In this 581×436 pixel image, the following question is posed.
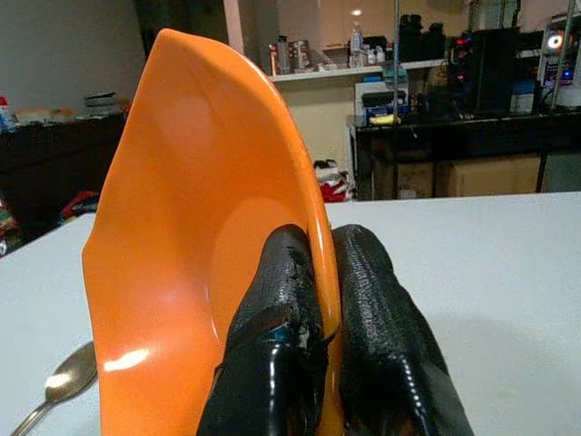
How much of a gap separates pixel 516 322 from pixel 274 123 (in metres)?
0.362

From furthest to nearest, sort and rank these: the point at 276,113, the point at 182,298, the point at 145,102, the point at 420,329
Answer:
the point at 182,298, the point at 145,102, the point at 276,113, the point at 420,329

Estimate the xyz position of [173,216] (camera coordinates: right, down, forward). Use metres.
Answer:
(-0.059, 0.001, 0.186)

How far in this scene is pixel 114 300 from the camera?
19.2cm

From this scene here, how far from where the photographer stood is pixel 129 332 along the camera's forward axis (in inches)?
7.52

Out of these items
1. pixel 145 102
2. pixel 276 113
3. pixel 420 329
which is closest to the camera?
pixel 420 329

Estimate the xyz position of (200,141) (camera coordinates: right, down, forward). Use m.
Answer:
(-0.037, -0.030, 0.150)

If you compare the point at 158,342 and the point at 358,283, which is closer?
the point at 358,283

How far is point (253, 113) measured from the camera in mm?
105

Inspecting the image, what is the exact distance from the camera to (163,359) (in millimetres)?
188

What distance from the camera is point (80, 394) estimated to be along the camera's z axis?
12.23 inches

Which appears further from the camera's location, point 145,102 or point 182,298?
point 182,298

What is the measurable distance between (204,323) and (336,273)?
0.141 metres

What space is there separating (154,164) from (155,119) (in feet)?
0.089

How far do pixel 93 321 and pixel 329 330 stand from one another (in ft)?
0.548

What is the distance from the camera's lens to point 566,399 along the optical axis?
266 millimetres

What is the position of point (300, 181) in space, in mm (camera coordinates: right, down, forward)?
(2, -7, 80)

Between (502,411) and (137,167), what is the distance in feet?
0.949

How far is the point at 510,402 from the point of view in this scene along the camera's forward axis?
0.873 ft

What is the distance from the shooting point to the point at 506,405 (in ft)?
0.868

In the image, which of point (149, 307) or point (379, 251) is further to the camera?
point (149, 307)

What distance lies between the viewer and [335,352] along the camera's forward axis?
66 millimetres

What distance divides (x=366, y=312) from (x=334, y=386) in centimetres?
1.5
